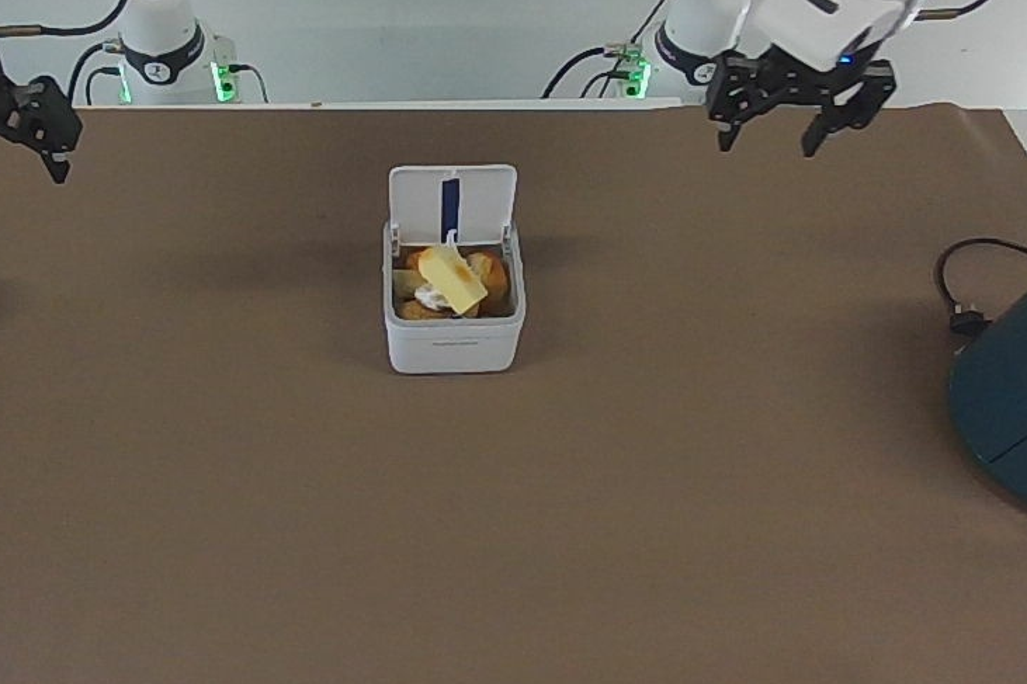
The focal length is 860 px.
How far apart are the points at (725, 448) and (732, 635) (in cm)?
19.7
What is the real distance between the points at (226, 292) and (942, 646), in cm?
84.4
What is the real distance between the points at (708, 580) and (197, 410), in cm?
56.7
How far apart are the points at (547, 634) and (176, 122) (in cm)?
82.7
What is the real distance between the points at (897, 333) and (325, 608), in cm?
73.4
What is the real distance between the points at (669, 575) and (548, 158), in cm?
57.6
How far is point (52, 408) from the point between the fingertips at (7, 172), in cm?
32.8
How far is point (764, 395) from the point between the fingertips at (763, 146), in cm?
33.2
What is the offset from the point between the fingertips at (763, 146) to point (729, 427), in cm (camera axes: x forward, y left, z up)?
17.9, -3.1, -28.7
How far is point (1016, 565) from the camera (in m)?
0.878
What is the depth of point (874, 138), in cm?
122.6
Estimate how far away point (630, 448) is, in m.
0.943
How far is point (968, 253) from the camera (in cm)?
111.2
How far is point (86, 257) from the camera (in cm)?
107.6
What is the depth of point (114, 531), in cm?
87.9
